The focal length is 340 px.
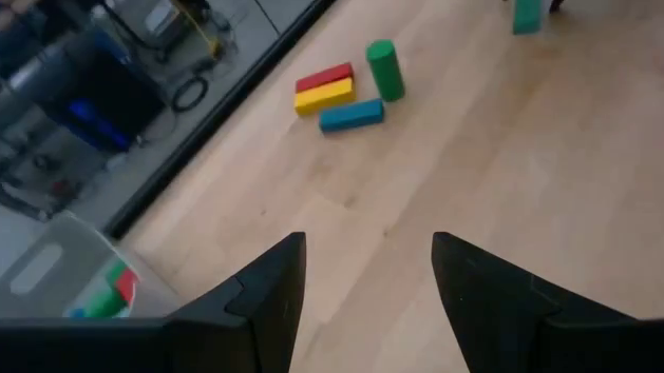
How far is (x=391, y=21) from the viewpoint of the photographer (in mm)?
469

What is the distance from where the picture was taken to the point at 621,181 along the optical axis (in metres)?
0.252

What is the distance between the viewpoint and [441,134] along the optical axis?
0.337m

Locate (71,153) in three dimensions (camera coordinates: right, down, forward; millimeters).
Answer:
(-1969, -251, 2570)

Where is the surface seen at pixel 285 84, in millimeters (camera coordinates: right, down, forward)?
(-65, -142, 479)

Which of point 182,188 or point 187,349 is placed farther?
point 182,188

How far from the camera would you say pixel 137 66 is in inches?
90.31

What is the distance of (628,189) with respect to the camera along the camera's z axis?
0.248m

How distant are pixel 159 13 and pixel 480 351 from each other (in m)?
3.495

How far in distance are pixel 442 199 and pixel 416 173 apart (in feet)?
0.126

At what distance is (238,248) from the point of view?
0.355 meters

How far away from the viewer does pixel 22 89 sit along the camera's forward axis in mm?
2055

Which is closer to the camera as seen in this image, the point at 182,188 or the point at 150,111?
the point at 182,188

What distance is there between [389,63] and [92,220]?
2.250m

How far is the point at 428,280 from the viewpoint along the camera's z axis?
0.873 ft

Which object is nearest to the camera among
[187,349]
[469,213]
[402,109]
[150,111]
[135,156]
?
[187,349]

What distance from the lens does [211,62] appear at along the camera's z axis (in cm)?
250.9

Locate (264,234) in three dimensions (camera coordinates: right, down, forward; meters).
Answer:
(-0.069, 0.049, 0.351)

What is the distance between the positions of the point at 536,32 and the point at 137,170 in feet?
7.439

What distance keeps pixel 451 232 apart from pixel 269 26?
8.355 feet

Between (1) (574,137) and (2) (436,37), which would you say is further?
(2) (436,37)

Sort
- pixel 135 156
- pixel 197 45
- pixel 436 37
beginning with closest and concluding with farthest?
pixel 436 37 → pixel 135 156 → pixel 197 45

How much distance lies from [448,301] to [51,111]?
2548mm
